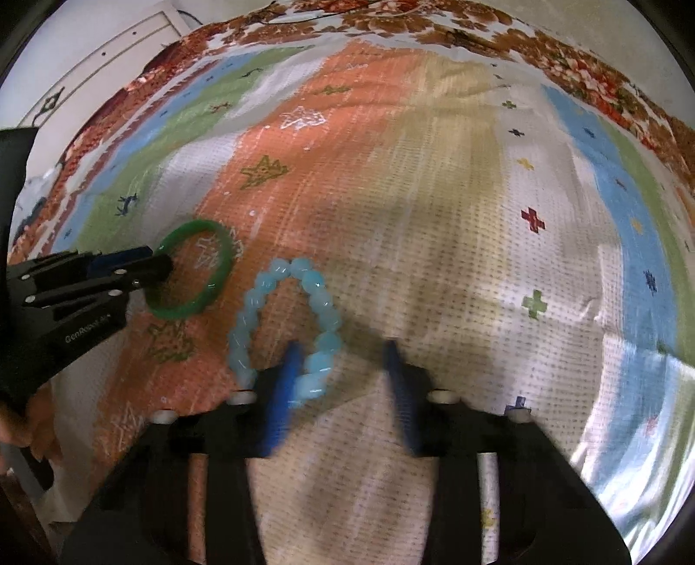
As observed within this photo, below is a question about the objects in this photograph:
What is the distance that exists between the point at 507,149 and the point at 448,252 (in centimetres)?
12.5

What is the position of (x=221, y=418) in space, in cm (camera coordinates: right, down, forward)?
(-3.7, 4.0, 6.7)

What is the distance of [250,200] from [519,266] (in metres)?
0.173

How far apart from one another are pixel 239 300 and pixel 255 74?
338mm

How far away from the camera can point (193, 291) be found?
14.3 centimetres

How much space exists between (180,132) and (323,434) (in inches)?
13.01

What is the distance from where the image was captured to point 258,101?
23.5cm

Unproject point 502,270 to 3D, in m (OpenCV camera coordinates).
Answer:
(0.084, -0.008, 0.126)

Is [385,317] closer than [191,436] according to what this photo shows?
No

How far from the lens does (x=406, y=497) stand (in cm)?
8.8

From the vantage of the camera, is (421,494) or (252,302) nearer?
(421,494)

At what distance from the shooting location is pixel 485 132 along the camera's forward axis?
0.180 metres

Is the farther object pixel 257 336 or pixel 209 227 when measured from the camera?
pixel 209 227

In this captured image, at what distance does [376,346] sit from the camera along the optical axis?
120 millimetres

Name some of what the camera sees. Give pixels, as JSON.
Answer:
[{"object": "bead bracelet", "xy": [286, 321]}]

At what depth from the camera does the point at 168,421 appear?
6.1 centimetres

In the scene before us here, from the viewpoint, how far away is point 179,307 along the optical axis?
0.136m

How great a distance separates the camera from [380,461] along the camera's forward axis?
9.8 cm
